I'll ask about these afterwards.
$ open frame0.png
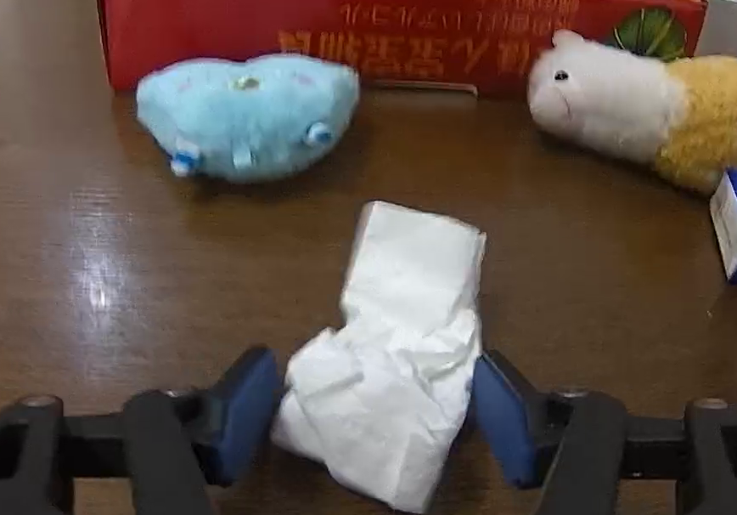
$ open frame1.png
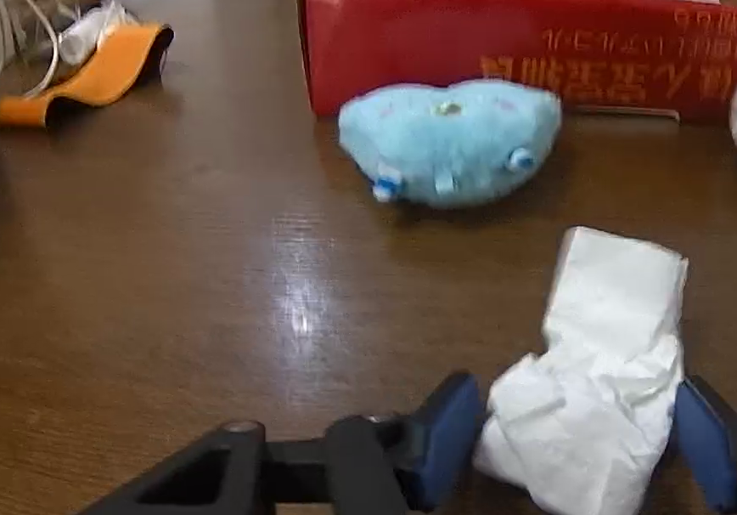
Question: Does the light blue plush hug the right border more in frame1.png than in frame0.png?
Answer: Yes.

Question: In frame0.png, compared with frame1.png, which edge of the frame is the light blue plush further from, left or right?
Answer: Right.

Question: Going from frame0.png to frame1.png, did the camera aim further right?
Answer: No.

